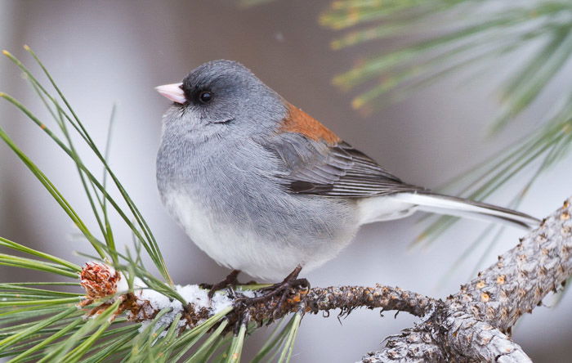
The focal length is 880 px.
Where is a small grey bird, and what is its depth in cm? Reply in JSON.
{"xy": [274, 178], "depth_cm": 30.6}
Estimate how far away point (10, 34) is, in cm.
44.5
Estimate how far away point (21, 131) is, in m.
0.44
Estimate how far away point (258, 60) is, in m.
0.43
